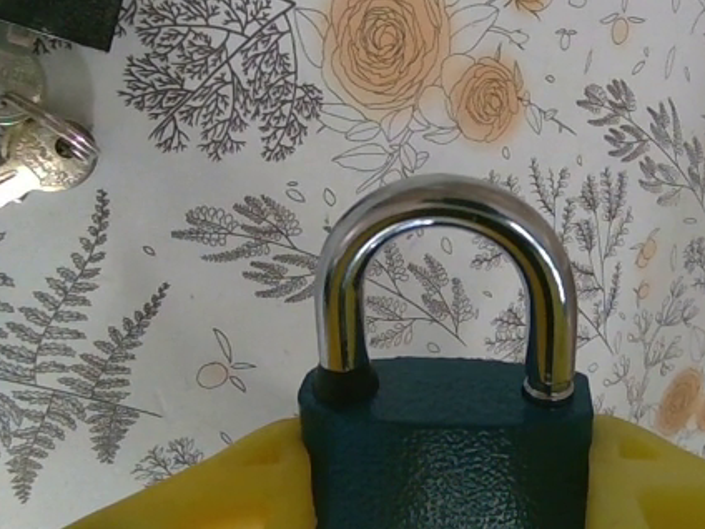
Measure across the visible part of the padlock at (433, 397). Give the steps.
True span ≈ 3.7 cm
Edges: (300, 397), (589, 397)
Apparent span = 589 − 300 = 289 px
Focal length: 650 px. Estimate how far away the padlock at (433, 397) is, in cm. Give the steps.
Distance = focal length × true span ÷ apparent span = 650 × 3.7 ÷ 289 = 8.3 cm
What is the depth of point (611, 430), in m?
0.08
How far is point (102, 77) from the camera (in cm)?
14.1
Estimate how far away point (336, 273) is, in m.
0.08
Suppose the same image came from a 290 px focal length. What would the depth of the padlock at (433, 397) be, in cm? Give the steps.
Distance = focal length × true span ÷ apparent span = 290 × 3.7 ÷ 289 = 3.7 cm
